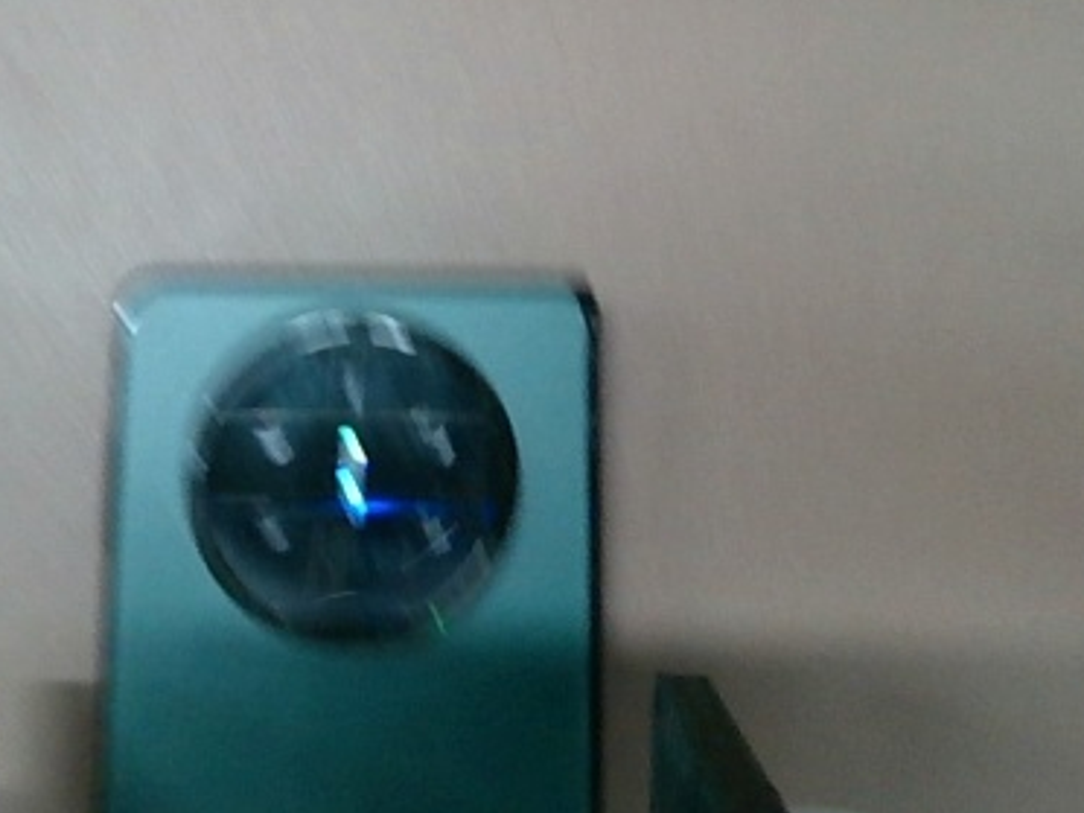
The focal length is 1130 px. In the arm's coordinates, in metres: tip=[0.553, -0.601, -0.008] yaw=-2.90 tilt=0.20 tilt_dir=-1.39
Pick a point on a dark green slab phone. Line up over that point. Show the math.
Dark green slab phone: pixel (354, 683)
Going straight down, the gripper lands at: (320, 699)
Offset right in the image ≈ 0.005 m
Offset up in the image ≈ 0.005 m
Image right, in the arm's axes = (cos(yaw), sin(yaw)) = (cos(-2.90), sin(-2.90)) = (-0.971, -0.239)
Image up, in the arm's axes = (-sin(yaw), cos(yaw)) = (0.239, -0.971)
Move = offset right × image right + offset up × image up = 0.005 × (-0.971, -0.239) + 0.005 × (0.239, -0.971) = (-0.004, -0.006) m
Goal = tip + move = (0.553, -0.601) + (-0.004, -0.006) = (0.549, -0.607) m
Distance to move = √((-0.004)² + (-0.006)²) = 0.007 m
Lined up before moving (within 0.02 m)? 0.007 < 0.02, so yes
